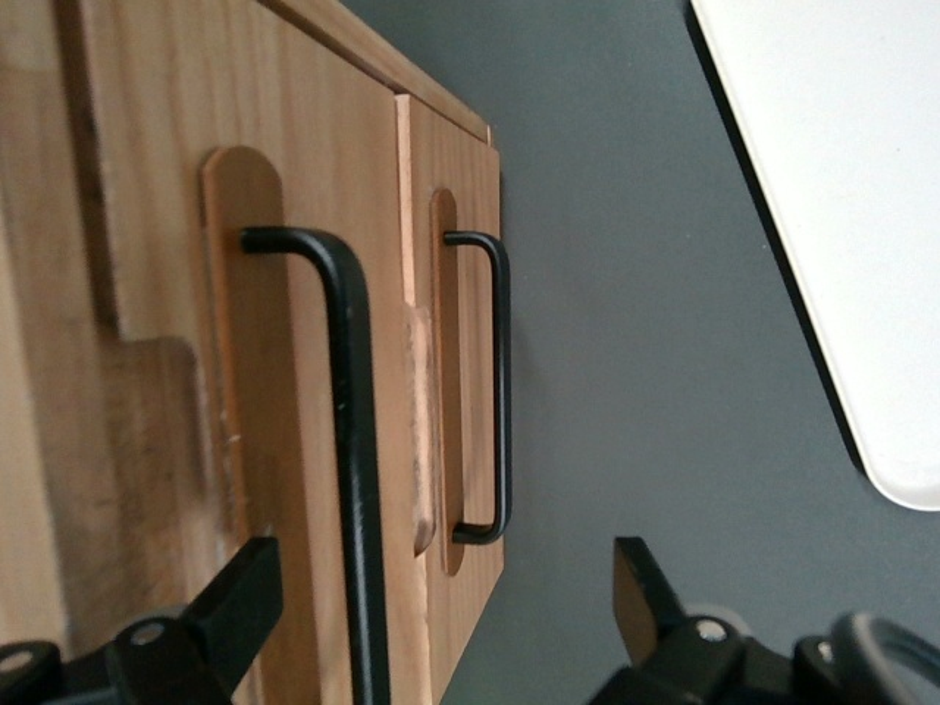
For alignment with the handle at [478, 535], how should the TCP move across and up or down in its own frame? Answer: right by 0.9 centimeters and down by 6.5 centimeters
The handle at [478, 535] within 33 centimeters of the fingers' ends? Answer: yes
